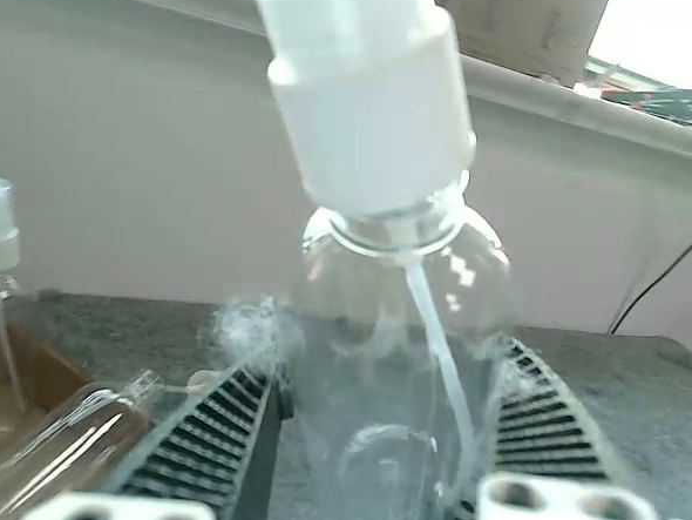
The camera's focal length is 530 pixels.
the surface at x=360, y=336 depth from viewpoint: 4.0 in
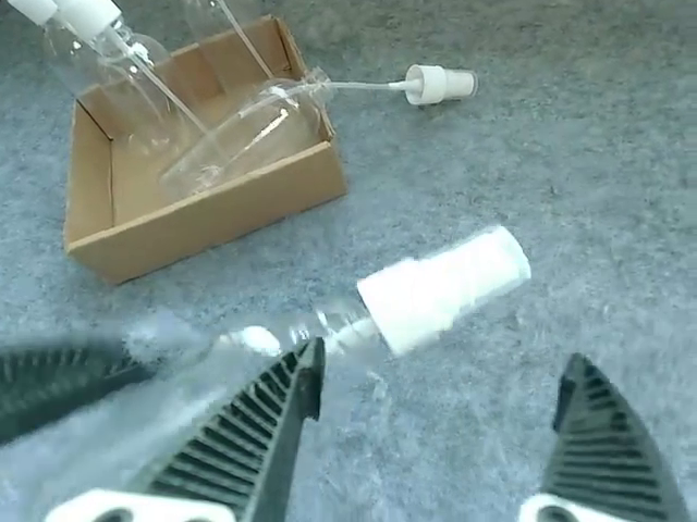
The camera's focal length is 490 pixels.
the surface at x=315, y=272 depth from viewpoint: 10.1 in
